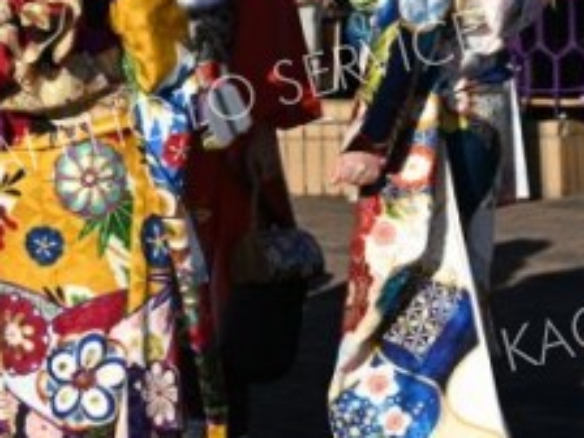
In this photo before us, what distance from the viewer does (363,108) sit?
667 centimetres

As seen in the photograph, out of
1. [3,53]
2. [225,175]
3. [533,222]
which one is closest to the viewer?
[3,53]

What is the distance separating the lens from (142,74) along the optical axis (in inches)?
243

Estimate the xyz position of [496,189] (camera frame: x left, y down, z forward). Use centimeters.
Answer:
(-50, -7, 707)

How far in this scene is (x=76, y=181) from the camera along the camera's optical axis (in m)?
6.20

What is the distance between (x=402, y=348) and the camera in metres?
6.85

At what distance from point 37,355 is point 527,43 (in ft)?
20.2

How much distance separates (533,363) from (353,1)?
2376 mm

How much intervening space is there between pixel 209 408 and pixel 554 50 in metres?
5.98

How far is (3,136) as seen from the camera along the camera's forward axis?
20.5ft

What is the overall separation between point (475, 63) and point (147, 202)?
3.26 ft

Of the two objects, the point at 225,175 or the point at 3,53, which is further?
the point at 225,175

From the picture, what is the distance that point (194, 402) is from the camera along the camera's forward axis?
6.47 metres

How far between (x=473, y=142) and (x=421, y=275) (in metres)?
0.35

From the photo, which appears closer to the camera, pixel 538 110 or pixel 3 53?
pixel 3 53

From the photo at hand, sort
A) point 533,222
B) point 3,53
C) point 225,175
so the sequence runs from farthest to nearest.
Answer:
point 533,222 > point 225,175 > point 3,53

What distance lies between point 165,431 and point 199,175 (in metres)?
0.97

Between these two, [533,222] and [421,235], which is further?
[533,222]

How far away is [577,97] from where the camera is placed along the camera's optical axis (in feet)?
40.3

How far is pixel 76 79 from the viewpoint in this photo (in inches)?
242

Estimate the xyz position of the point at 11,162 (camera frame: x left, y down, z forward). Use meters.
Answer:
(0.61, -0.12, 6.25)

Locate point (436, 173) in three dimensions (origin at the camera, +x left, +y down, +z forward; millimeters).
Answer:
(-341, -108, 6783)

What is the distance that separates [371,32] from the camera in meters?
6.69
